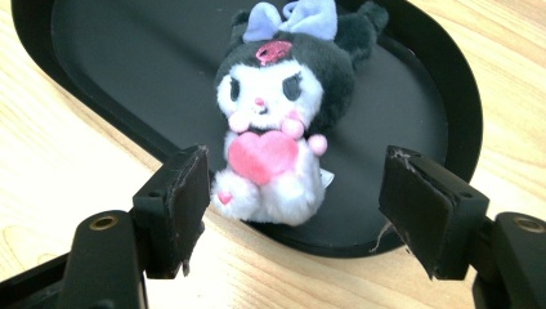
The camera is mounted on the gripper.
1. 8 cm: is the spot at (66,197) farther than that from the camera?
yep
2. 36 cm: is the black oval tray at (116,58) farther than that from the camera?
nope
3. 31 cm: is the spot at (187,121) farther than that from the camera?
nope
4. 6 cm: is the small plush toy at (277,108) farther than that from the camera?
yep
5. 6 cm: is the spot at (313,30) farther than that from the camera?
yep
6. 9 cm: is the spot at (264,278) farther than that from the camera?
yep
